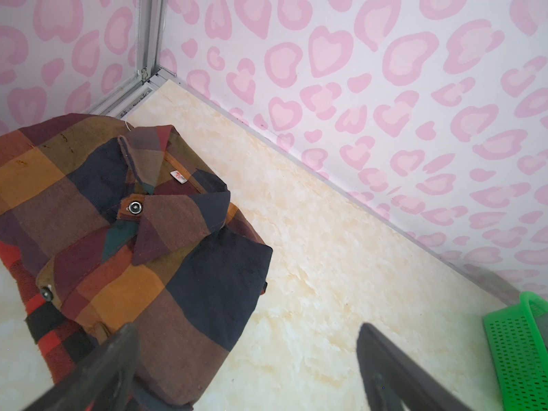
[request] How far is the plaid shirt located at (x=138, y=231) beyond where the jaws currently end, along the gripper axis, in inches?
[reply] 4.6 inches from the fingertips.
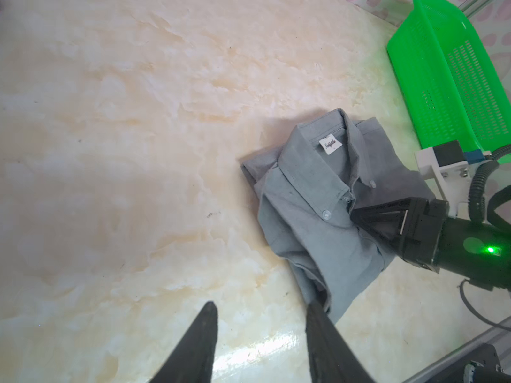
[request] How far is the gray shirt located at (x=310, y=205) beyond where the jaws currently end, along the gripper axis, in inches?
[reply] 7.0 inches from the fingertips.
